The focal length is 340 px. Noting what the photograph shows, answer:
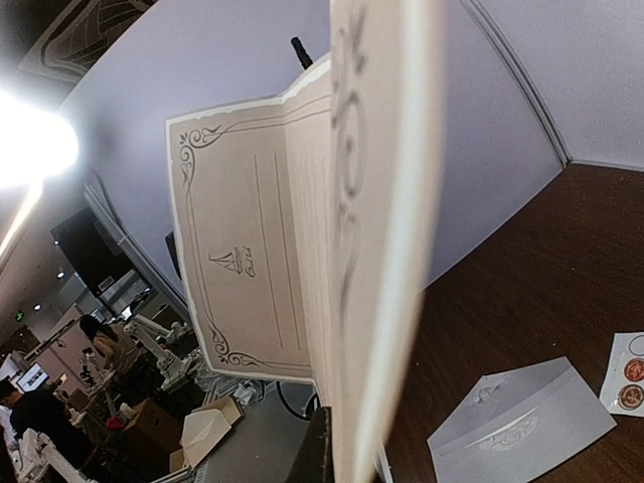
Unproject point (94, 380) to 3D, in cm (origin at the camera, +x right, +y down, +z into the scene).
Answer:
(-249.0, 151.5, 284.8)

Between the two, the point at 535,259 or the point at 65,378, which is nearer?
the point at 535,259

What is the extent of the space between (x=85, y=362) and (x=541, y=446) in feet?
13.007

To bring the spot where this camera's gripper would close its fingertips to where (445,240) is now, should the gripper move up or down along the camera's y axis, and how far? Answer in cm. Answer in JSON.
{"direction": "up", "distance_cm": 5.0}

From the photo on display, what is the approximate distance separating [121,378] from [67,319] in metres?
1.044

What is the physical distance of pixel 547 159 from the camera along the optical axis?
75.7 cm

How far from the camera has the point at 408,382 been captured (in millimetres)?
537

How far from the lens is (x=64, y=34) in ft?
4.573

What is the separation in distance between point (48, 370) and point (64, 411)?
99.0 cm

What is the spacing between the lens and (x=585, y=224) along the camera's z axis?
0.515 m

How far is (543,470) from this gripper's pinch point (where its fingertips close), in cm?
34.8

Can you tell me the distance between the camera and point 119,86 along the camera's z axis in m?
0.641

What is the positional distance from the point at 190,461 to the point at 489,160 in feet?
3.494

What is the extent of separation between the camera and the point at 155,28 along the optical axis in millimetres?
618

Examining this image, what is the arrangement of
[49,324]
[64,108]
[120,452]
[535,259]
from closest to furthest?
[535,259], [64,108], [120,452], [49,324]

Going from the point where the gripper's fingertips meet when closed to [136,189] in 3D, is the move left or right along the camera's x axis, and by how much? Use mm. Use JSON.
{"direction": "left", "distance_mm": 443}

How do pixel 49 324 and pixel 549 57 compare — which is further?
pixel 49 324

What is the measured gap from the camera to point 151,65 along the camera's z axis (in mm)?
639

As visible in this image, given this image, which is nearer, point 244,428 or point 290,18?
point 290,18

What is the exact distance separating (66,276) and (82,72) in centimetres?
251.9

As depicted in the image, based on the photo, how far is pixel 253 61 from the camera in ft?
2.170

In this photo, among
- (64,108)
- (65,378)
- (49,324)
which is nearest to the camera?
(64,108)

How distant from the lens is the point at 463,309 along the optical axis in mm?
600

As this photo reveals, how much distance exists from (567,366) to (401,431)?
10.17 inches

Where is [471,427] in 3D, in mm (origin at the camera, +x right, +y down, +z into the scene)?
(189, 246, 374)

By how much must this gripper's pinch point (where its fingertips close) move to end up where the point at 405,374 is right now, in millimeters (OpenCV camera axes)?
(136, 185, 468)

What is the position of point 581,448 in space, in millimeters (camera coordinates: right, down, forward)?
(273, 224, 246)
